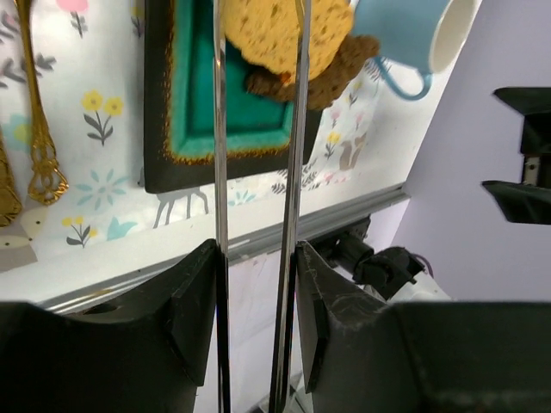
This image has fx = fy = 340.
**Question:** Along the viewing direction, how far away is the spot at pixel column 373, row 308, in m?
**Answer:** Close to 0.073 metres.

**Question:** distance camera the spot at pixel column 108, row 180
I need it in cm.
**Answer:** About 27.4 centimetres.

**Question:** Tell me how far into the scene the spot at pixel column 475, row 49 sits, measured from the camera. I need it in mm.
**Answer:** 642 millimetres or so.

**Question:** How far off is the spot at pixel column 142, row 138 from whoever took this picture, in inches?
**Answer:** I'd say 10.9 inches.

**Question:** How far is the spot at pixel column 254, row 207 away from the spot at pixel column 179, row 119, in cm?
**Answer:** Approximately 17.3 centimetres.

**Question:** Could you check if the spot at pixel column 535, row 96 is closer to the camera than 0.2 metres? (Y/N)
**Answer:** N

